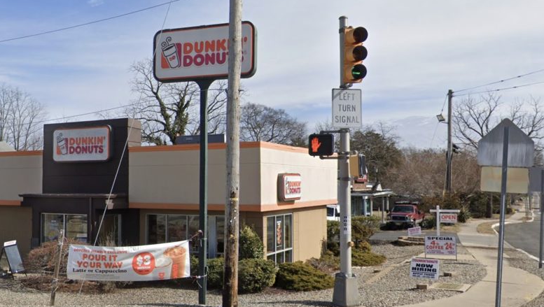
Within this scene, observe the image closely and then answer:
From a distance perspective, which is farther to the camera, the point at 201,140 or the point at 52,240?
the point at 52,240

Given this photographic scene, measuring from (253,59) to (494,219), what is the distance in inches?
1671

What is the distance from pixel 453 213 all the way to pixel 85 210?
1538 cm

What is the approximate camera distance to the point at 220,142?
17905 millimetres

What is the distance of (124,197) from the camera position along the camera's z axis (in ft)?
59.4

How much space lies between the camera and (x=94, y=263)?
11.9m

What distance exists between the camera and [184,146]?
56.8ft

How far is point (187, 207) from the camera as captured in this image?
17074 millimetres

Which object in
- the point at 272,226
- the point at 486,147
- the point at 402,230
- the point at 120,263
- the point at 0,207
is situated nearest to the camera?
the point at 486,147

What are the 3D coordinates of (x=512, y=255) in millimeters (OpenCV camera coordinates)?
(9350, 3984, 21673)

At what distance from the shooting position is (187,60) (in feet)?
46.5

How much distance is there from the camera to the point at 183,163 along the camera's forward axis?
56.9 feet

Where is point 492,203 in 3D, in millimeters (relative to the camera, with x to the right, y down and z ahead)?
(20883, 4711, 52648)

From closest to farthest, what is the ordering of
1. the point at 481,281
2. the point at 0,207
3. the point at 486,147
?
1. the point at 486,147
2. the point at 481,281
3. the point at 0,207

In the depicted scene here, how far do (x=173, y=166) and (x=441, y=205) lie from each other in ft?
92.2

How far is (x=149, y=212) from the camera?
59.7 feet

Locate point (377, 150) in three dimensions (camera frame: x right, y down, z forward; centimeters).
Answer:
(1282, -43, 6700)

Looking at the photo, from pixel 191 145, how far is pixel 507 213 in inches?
2075

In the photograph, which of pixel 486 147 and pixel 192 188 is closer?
pixel 486 147

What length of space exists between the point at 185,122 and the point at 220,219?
32.0 metres

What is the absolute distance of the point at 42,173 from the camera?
20177 millimetres

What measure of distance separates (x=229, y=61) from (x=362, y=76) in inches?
101
